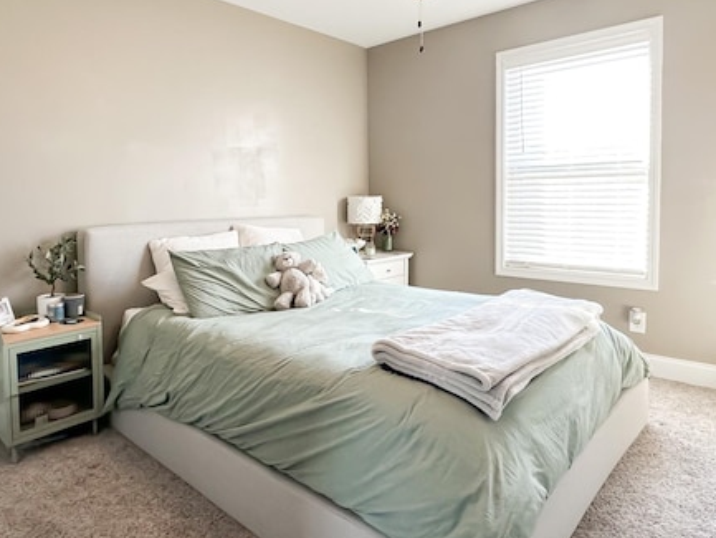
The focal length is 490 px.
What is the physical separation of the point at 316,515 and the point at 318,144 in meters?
3.34

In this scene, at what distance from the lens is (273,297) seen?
2797 mm

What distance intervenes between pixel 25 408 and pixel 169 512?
3.68 ft

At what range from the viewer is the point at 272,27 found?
12.9ft

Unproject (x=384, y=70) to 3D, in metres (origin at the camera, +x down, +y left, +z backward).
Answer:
(-1.80, -0.26, -4.54)

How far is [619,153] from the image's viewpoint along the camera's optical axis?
3164mm

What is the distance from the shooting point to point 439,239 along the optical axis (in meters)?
4.26

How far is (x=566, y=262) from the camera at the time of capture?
3504 mm

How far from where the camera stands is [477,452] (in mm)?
1245

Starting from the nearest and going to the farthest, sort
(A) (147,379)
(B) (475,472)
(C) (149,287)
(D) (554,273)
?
(B) (475,472), (A) (147,379), (C) (149,287), (D) (554,273)

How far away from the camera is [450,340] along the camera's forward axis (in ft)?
5.52

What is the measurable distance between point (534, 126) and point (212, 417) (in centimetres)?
294

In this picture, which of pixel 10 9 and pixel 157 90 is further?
pixel 157 90

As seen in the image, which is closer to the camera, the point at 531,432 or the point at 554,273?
the point at 531,432

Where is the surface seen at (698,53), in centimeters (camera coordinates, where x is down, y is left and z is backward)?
(-129, -205, -280)

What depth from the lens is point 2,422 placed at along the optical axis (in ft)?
8.37

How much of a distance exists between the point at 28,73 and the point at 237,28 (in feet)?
4.63

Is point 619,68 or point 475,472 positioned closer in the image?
point 475,472

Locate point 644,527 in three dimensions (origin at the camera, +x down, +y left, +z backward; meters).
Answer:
(0.97, -1.08, -1.73)

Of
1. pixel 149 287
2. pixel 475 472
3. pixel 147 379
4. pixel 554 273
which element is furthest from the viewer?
pixel 554 273

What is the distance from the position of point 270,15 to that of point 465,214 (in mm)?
2136

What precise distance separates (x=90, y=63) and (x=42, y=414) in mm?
1969

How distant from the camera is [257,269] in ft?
9.45
